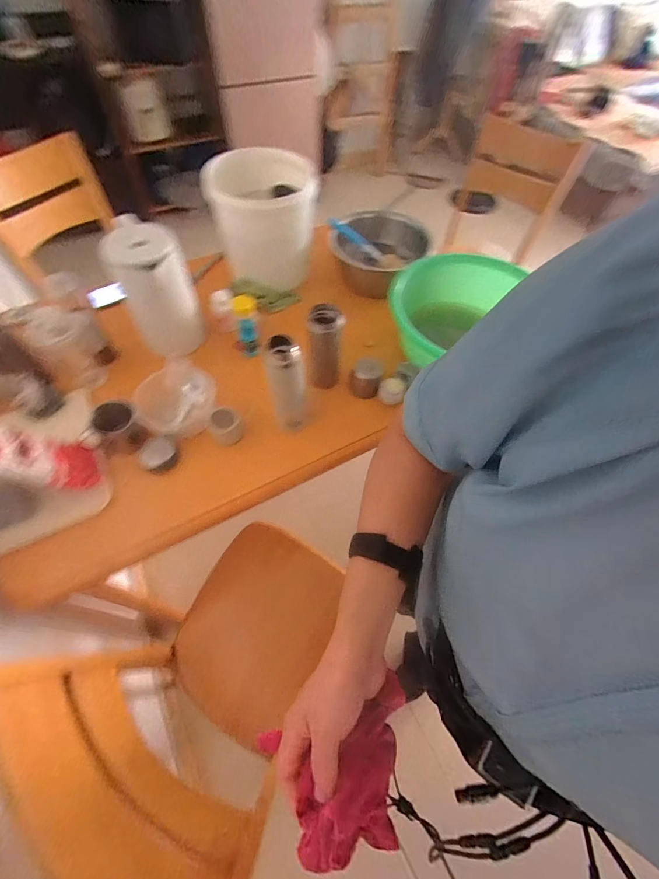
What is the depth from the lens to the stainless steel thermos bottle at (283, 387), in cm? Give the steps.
Edges: (280, 334), (293, 429)
Physical size across the view: about 18.3 cm
Size in pixels = sqrt((293 - 280)^2 + (429 - 334)^2) = 96 px
Focal length: about 360 px
Distance = focal length * physical size / size in pixels = 360 * 18.3 / 96 = 68.6 cm
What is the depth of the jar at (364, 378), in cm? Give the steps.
Edges: (366, 358), (366, 399)
Physical size across the view: about 9.2 cm
Size in pixels = 399 - 358 = 41 px
Distance = focal length * physical size / size in pixels = 360 * 9.2 / 41 = 80.8 cm
